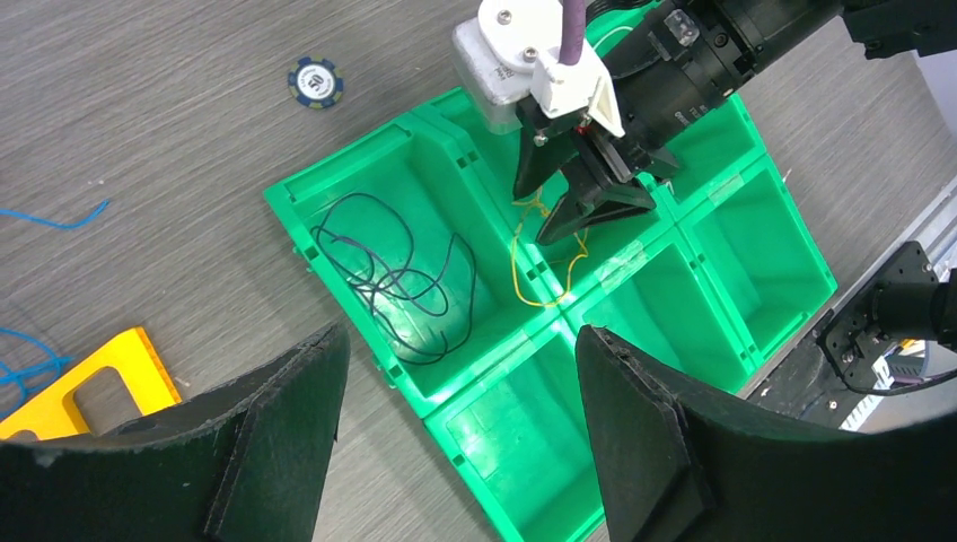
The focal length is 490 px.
**Question:** How distant is the poker chip at (x=314, y=81) from the green six-compartment tray at (x=702, y=277)? No need to be exact. Answer in a sentence.
**Answer:** I'd say 336 mm.

**Question:** How wide should I open the fingers to get around the poker chip? No need to be exact. Answer in a sentence.
**Answer:** I'd say 40 mm.

